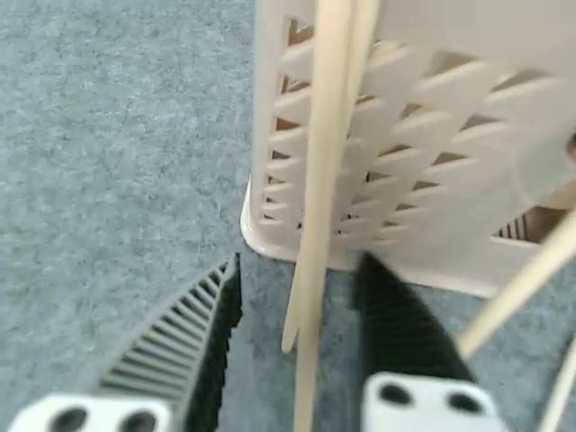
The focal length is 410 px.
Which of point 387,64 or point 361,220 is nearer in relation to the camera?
point 387,64

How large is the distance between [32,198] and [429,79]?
0.182 m

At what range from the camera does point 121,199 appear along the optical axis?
19.7 cm

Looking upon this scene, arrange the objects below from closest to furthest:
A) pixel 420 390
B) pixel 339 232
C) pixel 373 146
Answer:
pixel 420 390 < pixel 373 146 < pixel 339 232

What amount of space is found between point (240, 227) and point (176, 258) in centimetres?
3.3

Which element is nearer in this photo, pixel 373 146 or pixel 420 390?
pixel 420 390

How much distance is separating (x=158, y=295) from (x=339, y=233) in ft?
0.277

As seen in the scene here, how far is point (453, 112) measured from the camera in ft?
0.329

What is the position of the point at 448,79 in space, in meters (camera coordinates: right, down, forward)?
(0.038, -0.030, 0.091)

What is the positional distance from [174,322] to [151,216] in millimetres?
105

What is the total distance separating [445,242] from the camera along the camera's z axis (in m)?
0.161

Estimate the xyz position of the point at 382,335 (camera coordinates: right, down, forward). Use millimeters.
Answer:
(23, 28, 94)

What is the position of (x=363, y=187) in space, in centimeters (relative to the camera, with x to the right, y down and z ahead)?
(2.8, -0.8, 13.6)

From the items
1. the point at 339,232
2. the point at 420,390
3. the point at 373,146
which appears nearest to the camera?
the point at 420,390

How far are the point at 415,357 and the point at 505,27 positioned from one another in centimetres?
6.8

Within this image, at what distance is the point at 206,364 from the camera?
0.299 ft

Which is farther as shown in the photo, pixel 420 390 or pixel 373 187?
pixel 373 187

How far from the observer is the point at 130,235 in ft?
0.627

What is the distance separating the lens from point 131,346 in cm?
9.1

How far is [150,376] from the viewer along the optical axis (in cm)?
8.5

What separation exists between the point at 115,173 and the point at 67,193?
2.4 centimetres

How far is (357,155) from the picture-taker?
0.394 ft

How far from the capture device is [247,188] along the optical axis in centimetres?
20.2
